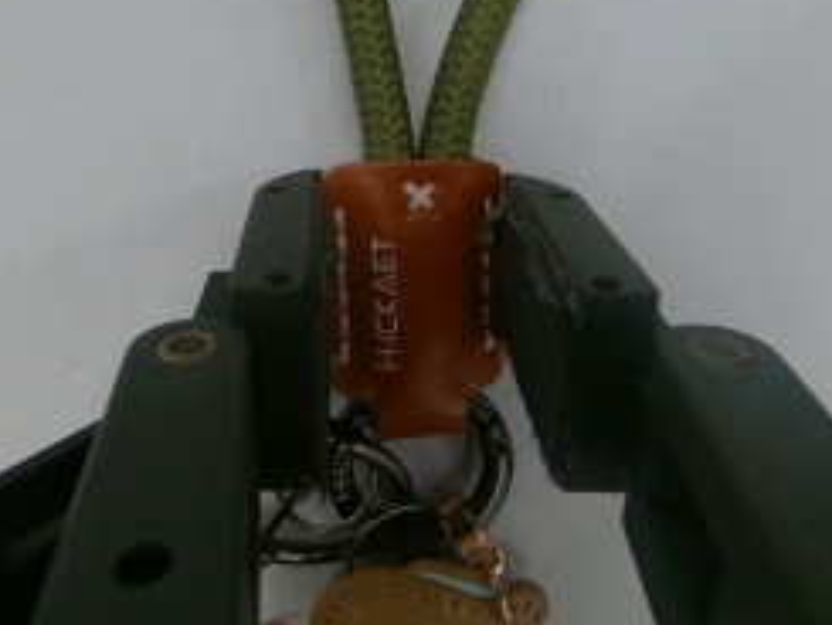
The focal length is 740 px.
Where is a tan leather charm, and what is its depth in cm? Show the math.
Location: (412, 609)
Edge pixels: (314, 608), (548, 608)
Size in the image = 548 - 314 = 234 px
Physical size: about 3.0 cm
Distance = focal length * physical size / size in the image = 740 * 3.0 / 234 = 9.5 cm
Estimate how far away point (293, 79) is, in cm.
10.8
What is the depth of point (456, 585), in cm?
9.2
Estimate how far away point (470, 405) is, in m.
0.095
